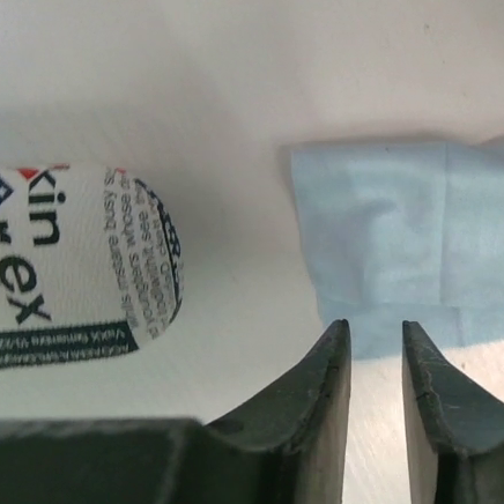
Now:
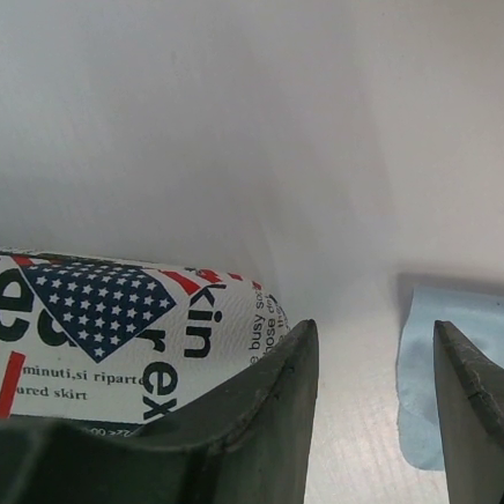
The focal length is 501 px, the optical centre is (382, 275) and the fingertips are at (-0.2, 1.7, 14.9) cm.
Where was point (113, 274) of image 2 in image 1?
out of view
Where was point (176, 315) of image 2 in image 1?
[15, 202]
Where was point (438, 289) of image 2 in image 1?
[318, 146]
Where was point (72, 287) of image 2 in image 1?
out of view
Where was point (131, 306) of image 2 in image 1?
out of view
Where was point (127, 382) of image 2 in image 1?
out of view
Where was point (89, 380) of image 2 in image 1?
out of view
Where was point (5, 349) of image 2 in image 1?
out of view
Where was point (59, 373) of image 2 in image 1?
out of view
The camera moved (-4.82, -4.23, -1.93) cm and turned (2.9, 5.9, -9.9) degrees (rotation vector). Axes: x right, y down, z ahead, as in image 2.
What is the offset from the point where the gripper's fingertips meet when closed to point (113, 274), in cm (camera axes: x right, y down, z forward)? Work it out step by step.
Same point in image 1: out of view, so can't triangulate
Depth by eye: about 14.5 cm
Right of the camera = (x - centre x) * depth / focal length = (113 - 382) * 14.5 / 501 = -7.8 cm
Down from the camera = (y - centre y) * depth / focal length = (274 - 275) * 14.5 / 501 = 0.0 cm
From the fingertips = (right, down, depth) - fingertips = (-7.8, 0.0, 14.5) - (-0.2, 1.7, 14.9) = (-7.6, -1.7, -0.4) cm
Between the fingers? no
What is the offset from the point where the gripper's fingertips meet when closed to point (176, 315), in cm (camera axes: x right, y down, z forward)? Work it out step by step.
Same point in image 1: (15, 202)
Lens distortion: small
With the camera's turn undone = (15, 202) rotated by (-2.9, -5.9, 9.9) degrees = (-49, 151)
Parallax in x = -49 - 176 = -225 px
Pixels from centre = -49 - 382 = -431 px
Depth = (focal length * move right - pixels from centre * move ahead) / parallax = (501 * (-4.82) - (-431) * (-1.93)) / (-225) = (-2414.82 - 831.83) / (-225) = -3246.65 / (-225) = 14.4 cm
Right of the camera = (x - centre x) * depth / focal length = (176 - 382) * 14.4 / 501 = -5.9 cm
Down from the camera = (y - centre y) * depth / focal length = (315 - 275) * 14.4 / 501 = 1.1 cm
From the fingertips = (right, down, depth) - fingertips = (-5.9, 1.1, 14.4) - (-0.2, 1.7, 14.9) = (-5.7, -0.6, -0.5) cm
Between the fingers? no
